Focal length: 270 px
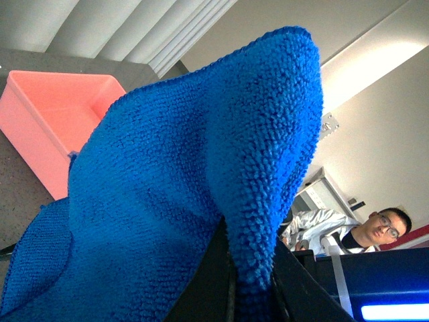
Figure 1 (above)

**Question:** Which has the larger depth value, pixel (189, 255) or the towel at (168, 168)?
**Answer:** The towel at (168, 168)

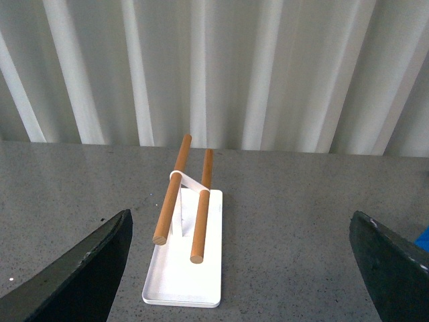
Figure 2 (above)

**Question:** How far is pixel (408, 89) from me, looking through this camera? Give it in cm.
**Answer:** 61.6 cm

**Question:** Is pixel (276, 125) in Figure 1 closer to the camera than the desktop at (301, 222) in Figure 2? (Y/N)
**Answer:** Y

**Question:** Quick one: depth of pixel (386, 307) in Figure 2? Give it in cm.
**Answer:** 8.1 cm

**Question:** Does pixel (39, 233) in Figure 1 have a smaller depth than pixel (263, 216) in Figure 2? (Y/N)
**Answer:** Y

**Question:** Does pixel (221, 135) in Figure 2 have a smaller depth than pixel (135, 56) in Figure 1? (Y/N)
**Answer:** Y

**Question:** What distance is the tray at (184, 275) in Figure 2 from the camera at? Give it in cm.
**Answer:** 38.3 cm

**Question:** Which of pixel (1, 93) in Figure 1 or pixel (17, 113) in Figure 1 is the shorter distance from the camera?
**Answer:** Pixel (17, 113) in Figure 1

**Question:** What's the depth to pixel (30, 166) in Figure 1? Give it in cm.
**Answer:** 44.9 cm

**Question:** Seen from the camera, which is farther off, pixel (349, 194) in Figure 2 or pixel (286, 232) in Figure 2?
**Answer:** Pixel (349, 194) in Figure 2

